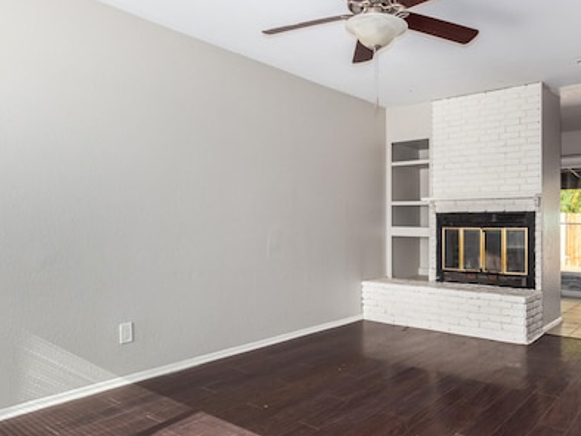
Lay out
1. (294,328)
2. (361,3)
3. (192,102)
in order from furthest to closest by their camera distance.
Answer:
(294,328) > (192,102) > (361,3)

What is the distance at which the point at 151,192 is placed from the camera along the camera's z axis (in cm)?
352

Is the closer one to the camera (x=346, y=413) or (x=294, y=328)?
(x=346, y=413)

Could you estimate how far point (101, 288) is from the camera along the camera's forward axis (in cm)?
326

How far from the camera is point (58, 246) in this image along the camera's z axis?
10.1ft

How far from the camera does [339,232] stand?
16.8 ft

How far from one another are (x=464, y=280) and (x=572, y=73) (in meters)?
2.38

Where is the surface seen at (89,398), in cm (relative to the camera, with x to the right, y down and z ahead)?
(-127, 115, 315)

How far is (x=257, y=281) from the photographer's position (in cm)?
425

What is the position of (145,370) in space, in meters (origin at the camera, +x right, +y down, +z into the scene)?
(-1.02, 1.09, 3.49)

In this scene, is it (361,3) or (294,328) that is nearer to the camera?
(361,3)

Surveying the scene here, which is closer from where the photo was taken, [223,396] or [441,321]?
[223,396]

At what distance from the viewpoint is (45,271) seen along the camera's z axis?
119 inches

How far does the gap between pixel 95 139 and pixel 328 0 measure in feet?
5.82

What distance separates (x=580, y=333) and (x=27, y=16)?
17.3 ft

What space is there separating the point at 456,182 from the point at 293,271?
2144mm

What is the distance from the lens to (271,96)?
172 inches

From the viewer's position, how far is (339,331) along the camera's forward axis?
4.80m

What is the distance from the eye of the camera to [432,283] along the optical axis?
517 centimetres

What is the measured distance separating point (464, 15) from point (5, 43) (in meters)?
2.85

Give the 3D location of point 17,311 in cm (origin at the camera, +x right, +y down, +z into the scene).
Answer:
(-157, 54, 290)

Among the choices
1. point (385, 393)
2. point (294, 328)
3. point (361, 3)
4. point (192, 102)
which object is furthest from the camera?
point (294, 328)

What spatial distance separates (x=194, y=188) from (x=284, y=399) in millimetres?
1747
